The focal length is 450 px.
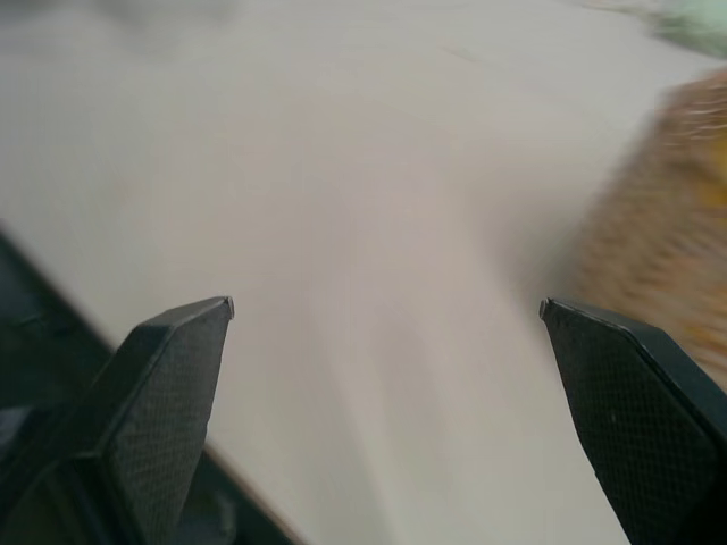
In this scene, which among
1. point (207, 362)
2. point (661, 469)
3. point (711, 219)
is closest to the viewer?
point (661, 469)

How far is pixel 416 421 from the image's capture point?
0.610ft

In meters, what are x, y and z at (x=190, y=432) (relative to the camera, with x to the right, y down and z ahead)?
(-0.029, 0.028, 0.076)

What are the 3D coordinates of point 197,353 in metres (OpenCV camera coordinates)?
(-0.029, 0.015, 0.081)

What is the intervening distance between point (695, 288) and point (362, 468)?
0.144m

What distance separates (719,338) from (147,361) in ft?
0.642

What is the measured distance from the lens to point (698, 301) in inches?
6.62

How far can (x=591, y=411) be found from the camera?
8.0 centimetres

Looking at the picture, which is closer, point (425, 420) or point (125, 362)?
point (125, 362)

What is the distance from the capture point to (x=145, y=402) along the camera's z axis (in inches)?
2.42

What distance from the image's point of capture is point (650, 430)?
0.214 ft

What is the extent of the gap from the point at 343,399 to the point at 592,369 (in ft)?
0.416

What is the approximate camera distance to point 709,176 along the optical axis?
6.15 inches

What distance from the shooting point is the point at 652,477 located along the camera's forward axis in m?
0.064

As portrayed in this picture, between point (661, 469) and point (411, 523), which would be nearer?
point (661, 469)

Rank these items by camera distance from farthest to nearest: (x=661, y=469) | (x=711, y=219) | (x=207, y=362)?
(x=711, y=219)
(x=207, y=362)
(x=661, y=469)

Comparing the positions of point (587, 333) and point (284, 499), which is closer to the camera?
point (587, 333)

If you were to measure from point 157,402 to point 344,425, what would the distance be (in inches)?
5.11

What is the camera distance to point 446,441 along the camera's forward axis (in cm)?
17.9

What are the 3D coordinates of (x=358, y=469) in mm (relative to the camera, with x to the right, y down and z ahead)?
(0, 77, 173)

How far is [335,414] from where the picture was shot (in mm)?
187
